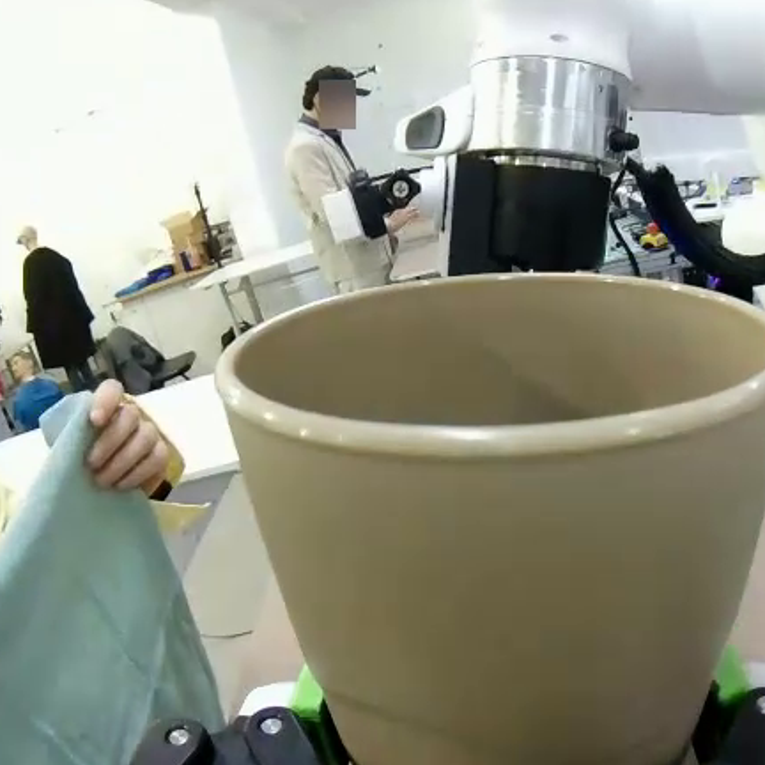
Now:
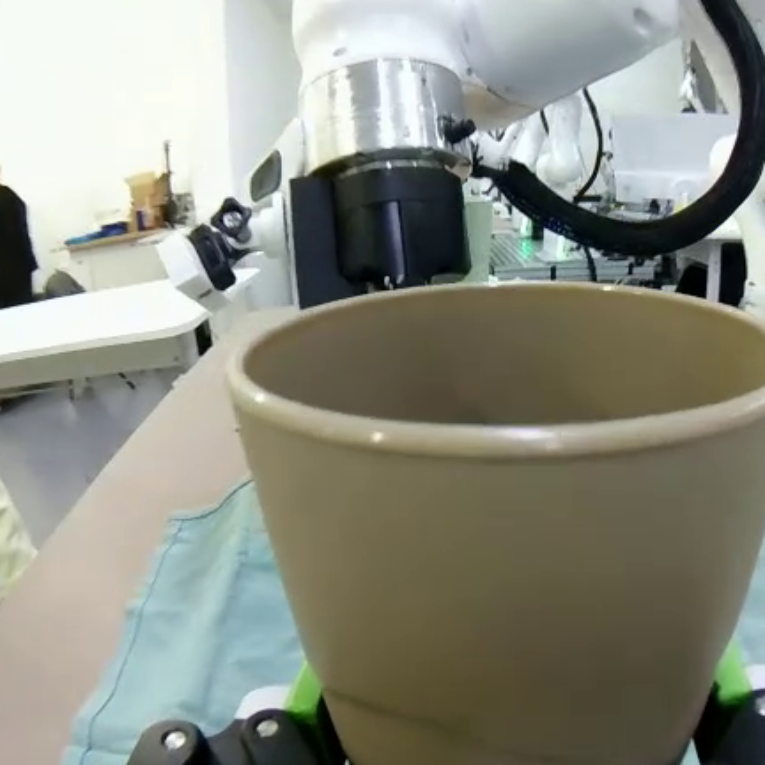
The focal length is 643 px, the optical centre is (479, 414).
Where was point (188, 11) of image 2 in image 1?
[189, 53]
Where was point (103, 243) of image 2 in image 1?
[154, 289]
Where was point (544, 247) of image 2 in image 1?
hidden
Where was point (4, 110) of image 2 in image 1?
[27, 176]
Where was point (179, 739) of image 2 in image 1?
on the gripper
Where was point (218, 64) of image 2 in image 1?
[230, 100]
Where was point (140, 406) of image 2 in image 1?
hidden
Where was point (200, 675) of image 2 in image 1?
out of view
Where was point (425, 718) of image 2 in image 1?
on the gripper
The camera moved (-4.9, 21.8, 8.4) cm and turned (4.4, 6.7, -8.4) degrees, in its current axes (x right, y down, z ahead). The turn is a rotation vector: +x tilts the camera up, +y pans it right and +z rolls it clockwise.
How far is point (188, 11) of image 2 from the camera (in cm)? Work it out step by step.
Same point in image 1: (189, 53)
Lens distortion: too large to triangulate
Depth ≈ 290.3 cm
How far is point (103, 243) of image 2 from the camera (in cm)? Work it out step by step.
Same point in image 1: (154, 289)
Lens distortion: too large to triangulate
Depth ≈ 340.2 cm
